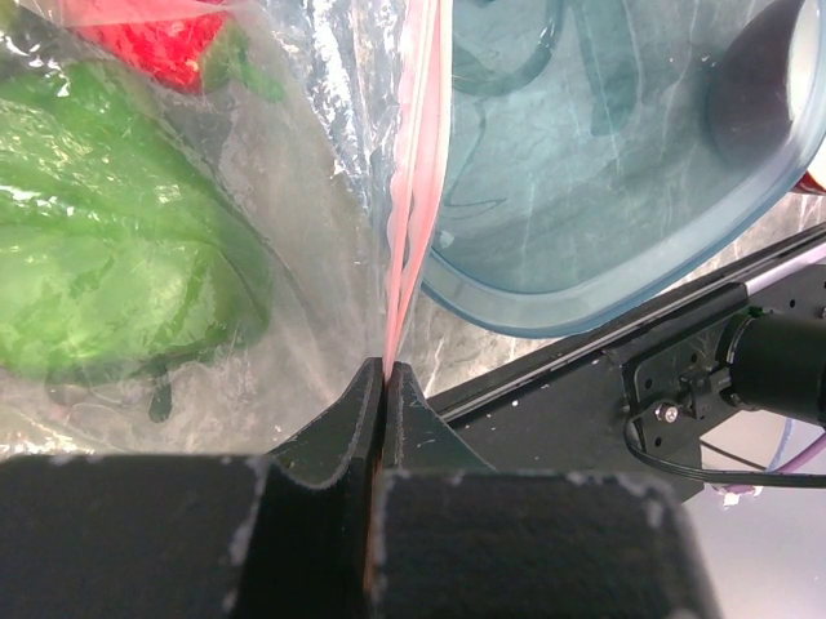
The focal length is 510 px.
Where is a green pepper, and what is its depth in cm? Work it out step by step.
Position in the image: (136, 271)
Endpoints: (136, 78), (136, 374)
Apparent size = 374 - 78 = 296 px
Physical size ~ 11.4 cm
Distance = focal length * physical size / apparent size = 510 * 11.4 / 296 = 19.6 cm
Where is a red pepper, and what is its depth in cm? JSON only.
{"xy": [194, 54], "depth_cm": 19.4}
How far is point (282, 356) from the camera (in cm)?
22.0
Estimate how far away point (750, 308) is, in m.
0.325
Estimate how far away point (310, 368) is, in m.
0.225
